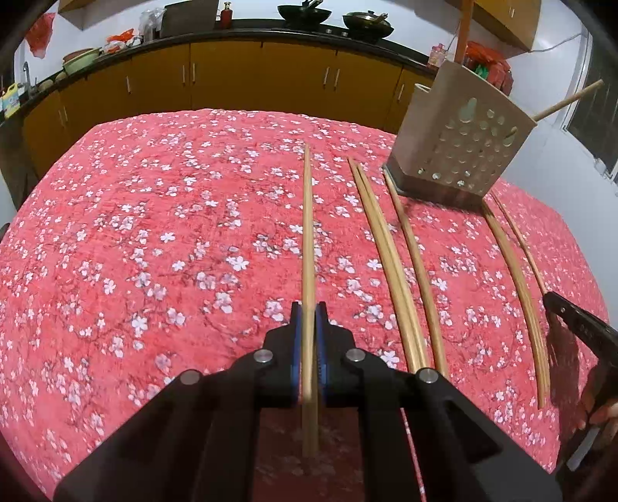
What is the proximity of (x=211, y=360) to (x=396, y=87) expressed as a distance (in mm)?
1480

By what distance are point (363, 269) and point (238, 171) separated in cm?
13.9

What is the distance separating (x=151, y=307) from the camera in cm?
11.4

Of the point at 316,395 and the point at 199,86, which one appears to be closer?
the point at 316,395

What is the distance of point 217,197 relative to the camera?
0.177 m

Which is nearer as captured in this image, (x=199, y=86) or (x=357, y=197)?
(x=357, y=197)

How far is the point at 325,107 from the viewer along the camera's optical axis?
1.159 m

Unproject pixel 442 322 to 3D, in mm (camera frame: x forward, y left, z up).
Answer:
(143, -95, -49)

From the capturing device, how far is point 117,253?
0.423ft

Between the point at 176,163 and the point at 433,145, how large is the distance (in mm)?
245

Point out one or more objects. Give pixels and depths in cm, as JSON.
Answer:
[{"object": "beige perforated utensil holder", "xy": [459, 146], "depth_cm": 17.3}, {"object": "red floral tablecloth", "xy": [154, 251], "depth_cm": 13.6}, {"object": "wooden chopstick", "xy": [308, 231], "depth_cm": 16.7}]

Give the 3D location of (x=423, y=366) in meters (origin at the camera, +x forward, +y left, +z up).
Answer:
(0.117, -0.068, -0.068)

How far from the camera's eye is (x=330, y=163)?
234 mm

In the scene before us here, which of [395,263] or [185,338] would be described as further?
[395,263]

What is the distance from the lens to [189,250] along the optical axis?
0.469ft

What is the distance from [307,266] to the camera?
147 mm

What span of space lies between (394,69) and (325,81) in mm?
403

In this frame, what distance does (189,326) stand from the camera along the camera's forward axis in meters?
0.114
